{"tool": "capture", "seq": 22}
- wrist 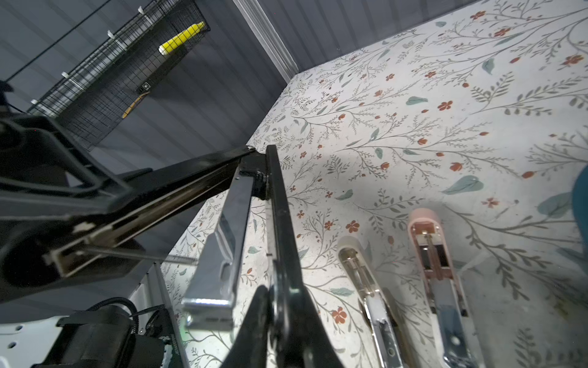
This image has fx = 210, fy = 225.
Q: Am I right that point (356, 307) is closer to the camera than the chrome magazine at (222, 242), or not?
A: no
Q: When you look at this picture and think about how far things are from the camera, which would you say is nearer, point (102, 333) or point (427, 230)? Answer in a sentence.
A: Point (427, 230) is closer.
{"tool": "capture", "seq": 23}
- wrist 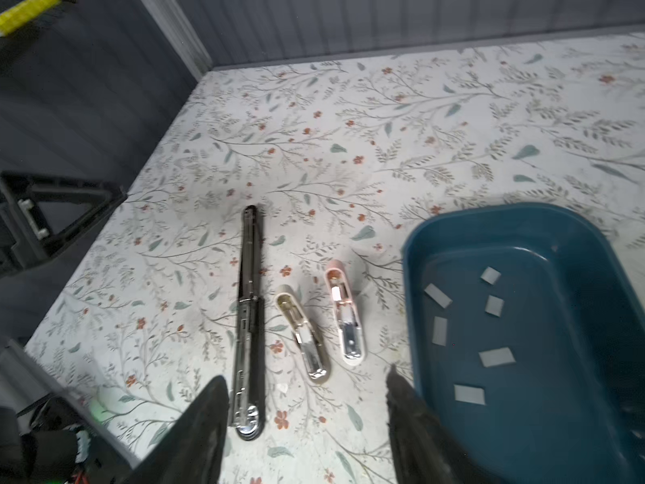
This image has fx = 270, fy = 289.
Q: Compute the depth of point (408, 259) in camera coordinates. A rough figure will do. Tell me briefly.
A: Maybe 0.28 metres.
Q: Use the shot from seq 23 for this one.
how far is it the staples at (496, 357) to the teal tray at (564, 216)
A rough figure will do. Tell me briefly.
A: roughly 0.14 metres
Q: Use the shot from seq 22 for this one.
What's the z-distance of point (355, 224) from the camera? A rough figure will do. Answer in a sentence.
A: Point (355, 224) sits about 0.27 metres away.
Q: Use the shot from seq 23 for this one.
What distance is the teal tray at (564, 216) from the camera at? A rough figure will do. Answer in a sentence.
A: It's about 0.26 metres away.
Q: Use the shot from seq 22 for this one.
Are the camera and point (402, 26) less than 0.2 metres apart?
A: no
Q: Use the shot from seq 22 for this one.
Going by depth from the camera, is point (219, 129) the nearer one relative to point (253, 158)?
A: no
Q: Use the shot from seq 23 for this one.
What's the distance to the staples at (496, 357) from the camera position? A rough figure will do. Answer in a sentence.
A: It's about 0.27 metres away.
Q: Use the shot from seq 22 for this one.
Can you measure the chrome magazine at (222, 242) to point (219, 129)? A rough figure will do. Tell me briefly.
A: ~0.63 metres
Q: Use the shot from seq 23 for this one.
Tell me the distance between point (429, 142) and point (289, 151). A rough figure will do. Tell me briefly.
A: Straight line: 0.23 metres.
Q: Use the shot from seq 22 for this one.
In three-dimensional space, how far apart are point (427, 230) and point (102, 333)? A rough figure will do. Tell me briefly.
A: approx 0.39 metres
